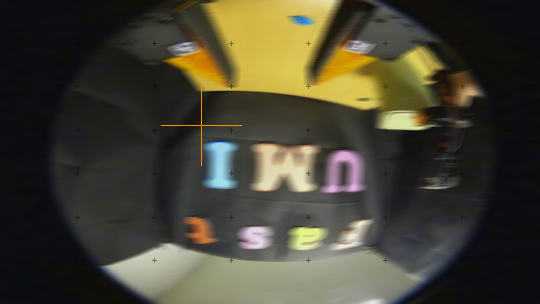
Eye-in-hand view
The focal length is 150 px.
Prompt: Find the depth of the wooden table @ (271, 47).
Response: ~40.2 cm.

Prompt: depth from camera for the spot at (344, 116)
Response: ~86.6 cm.

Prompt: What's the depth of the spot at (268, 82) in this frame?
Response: ~67.3 cm.

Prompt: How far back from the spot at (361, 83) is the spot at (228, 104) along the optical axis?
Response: ~23.8 cm.

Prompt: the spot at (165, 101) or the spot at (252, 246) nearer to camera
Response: The spot at (165, 101).

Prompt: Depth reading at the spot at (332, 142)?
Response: ~86.3 cm.

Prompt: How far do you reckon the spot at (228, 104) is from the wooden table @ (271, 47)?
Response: ~46.5 cm.

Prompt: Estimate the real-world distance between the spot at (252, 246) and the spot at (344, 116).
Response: ~115.9 cm.

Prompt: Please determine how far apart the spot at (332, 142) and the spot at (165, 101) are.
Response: ~106.8 cm.

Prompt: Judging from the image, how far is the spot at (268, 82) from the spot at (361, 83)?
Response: ~45.4 cm.

